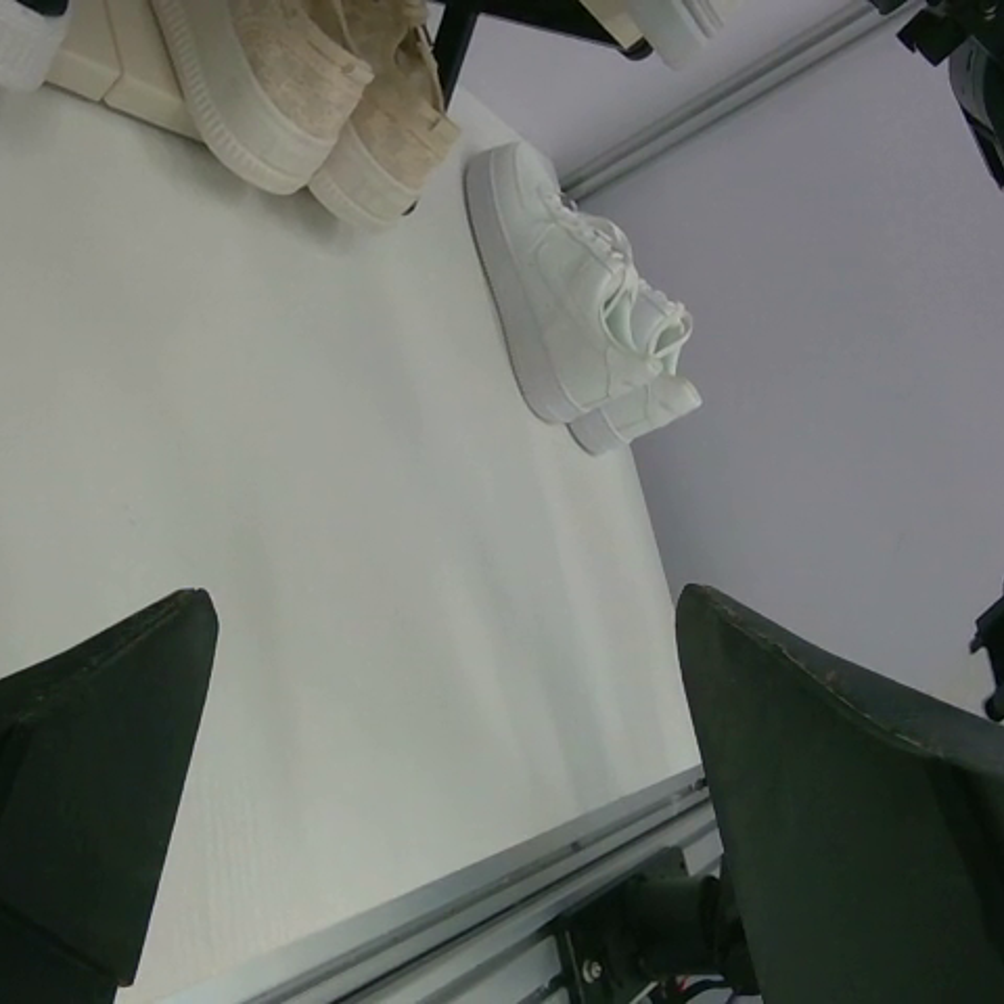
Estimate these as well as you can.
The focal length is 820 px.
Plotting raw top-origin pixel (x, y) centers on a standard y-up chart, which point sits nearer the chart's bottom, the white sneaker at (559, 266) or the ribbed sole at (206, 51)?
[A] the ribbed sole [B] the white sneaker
A
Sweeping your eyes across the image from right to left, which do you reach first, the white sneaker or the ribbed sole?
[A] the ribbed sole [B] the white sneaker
B
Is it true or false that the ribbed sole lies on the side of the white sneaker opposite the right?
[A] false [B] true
B
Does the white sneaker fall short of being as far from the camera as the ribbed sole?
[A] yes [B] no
B
